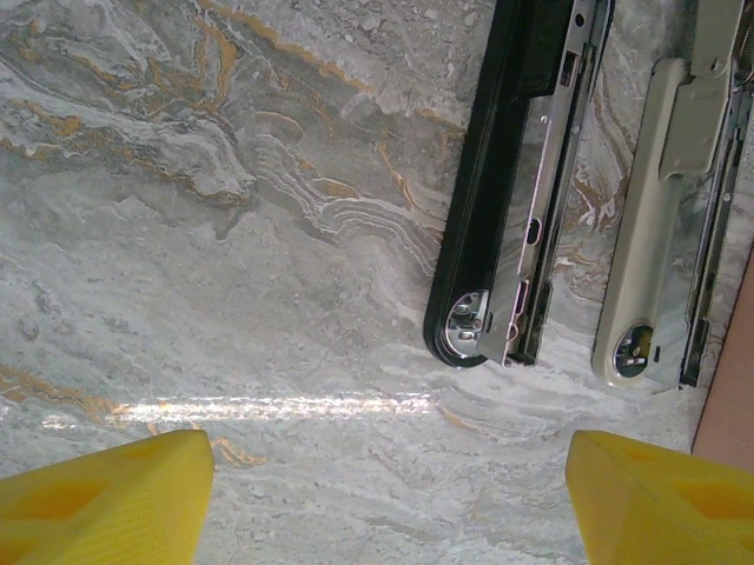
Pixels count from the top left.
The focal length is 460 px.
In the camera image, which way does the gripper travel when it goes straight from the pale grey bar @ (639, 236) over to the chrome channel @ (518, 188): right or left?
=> Left
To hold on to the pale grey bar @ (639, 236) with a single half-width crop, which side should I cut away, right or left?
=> Left
